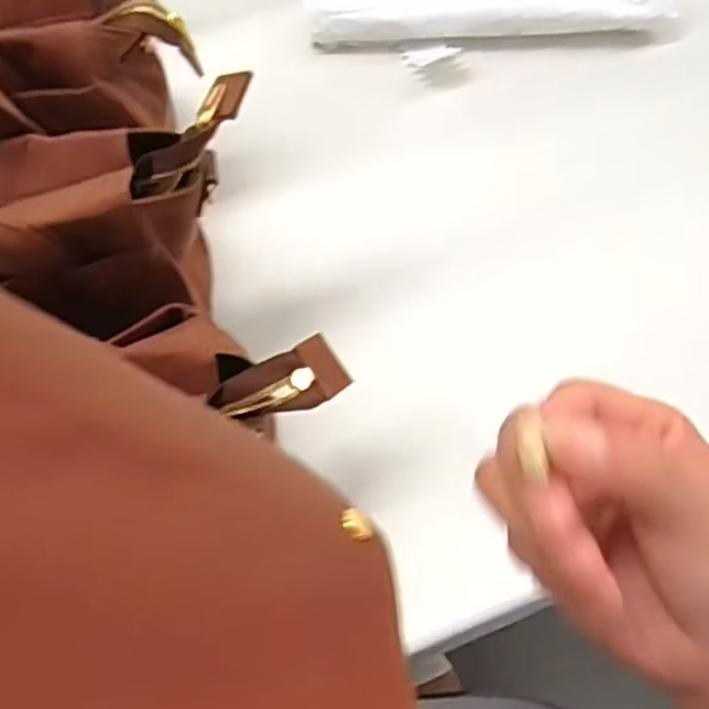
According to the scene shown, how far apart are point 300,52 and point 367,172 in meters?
0.12

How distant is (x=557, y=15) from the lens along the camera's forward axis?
599mm

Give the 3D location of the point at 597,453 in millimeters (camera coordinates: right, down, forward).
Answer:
(70, 28, 215)

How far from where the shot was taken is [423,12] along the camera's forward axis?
59.3 cm

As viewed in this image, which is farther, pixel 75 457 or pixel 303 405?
pixel 303 405

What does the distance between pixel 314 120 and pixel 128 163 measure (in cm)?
25.3

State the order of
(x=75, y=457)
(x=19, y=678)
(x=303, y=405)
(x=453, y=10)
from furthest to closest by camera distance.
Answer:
(x=453, y=10), (x=303, y=405), (x=75, y=457), (x=19, y=678)

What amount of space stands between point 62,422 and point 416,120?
0.53 meters

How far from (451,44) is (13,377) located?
56.5cm

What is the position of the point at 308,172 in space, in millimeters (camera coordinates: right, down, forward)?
(-38, -152, 617)

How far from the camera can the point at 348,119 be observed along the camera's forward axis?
61.0cm

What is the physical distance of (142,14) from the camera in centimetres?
45.1

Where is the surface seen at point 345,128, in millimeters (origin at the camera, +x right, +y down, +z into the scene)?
(-8, -187, 611)

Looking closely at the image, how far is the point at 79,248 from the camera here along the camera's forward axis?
1.275ft

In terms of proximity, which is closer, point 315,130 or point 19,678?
point 19,678

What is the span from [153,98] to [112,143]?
127 mm

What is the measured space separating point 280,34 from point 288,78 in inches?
1.67

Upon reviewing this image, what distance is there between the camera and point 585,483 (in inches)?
8.36

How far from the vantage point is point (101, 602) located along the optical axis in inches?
4.86

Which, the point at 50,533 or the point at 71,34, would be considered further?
the point at 71,34

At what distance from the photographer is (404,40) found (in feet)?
1.98

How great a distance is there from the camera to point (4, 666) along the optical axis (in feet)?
0.35

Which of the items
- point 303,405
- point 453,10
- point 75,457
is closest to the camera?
point 75,457
